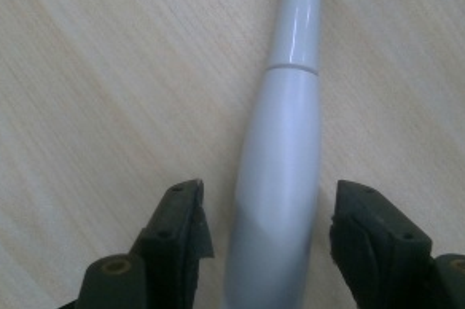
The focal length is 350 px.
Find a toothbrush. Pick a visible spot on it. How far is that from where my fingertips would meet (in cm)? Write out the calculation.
Where the fingertips would meet: pixel (264, 203), depth: about 11.2 cm
Toothbrush: pixel (276, 195), depth: about 8.5 cm
Forward = object depth - fingertip depth = 8.5 - 11.2 = -2.7 cm
Right of the fingertips: about 0.1 cm
Down from the fingertips: about -0.4 cm
Distance = sqrt(forward^2 + right^2 + down^2) = sqrt((-2.7)^2 + 0.1^2 + (-0.4)^2) = 2.7 cm
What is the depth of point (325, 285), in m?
0.12
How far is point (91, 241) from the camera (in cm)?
11.8
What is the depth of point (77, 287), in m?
0.12
